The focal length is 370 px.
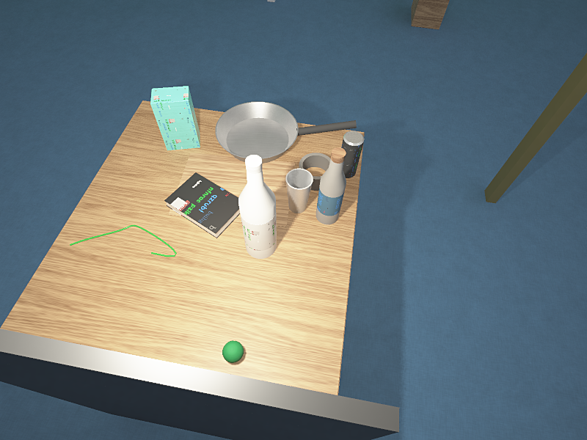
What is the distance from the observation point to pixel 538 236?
182.6 cm

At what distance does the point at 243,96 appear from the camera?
235.5 cm

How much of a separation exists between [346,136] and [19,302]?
843 millimetres

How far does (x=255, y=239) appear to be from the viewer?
80.8 centimetres

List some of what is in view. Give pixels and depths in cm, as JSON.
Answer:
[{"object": "pan", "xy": [264, 130], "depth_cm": 111.9}, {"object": "book", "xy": [205, 204], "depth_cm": 93.7}, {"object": "bottle", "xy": [332, 189], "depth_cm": 82.6}, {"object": "ball", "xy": [232, 351], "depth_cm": 72.2}]

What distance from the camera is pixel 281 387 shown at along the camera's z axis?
1.133ft

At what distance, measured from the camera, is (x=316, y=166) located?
104.9cm

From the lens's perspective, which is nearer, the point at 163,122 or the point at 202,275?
the point at 202,275

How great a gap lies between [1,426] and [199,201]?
1183mm

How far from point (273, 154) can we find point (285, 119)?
0.430 feet

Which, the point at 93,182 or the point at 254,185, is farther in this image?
the point at 93,182

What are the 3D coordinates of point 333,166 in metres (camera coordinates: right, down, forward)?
(0.085, -0.115, 0.784)

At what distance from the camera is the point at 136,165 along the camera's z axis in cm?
103.5

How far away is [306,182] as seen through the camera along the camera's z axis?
36.11 inches

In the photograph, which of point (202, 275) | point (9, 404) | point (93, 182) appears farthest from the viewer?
point (9, 404)

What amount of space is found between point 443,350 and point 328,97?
5.356ft

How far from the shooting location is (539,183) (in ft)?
6.62

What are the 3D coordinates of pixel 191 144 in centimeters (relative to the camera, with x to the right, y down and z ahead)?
(-29.4, -21.9, 106.3)
